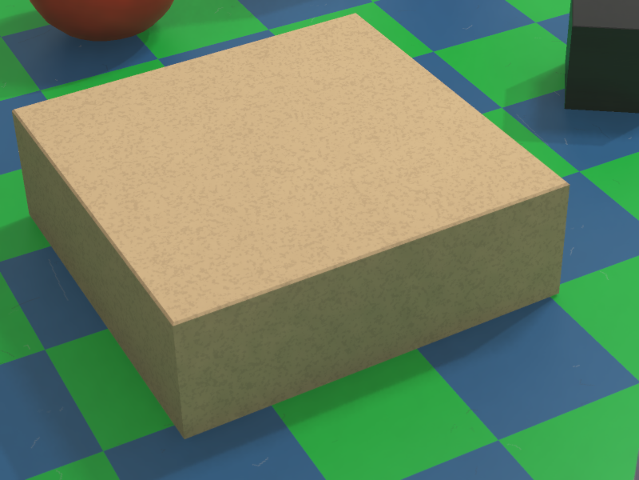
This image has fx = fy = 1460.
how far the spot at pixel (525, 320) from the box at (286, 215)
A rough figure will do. Approximately 10 centimetres
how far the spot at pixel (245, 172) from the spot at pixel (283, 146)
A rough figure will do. Approximately 2 centimetres
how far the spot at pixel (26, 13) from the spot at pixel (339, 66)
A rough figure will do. Approximately 22 centimetres
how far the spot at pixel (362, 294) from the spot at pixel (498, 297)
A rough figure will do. Approximately 6 centimetres
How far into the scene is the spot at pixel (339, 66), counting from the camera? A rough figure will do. Approximately 59 centimetres
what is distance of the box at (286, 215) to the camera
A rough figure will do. Approximately 51 centimetres
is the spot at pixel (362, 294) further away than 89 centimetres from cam No
